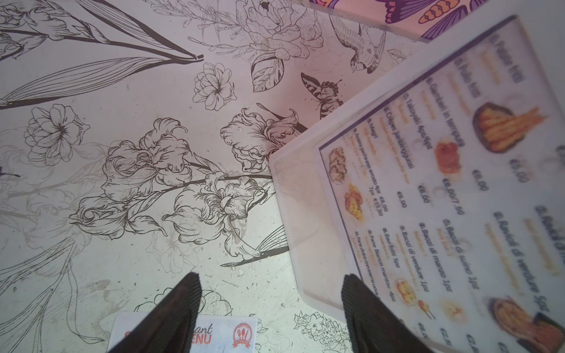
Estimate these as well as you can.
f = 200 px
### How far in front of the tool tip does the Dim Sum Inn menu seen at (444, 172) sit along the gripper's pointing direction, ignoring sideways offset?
Something like 1.2 in.

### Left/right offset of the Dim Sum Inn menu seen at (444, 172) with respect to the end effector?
Looks like 3.5 in right.

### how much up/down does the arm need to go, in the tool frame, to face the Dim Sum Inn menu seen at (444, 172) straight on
1.6 in up relative to the gripper axis.

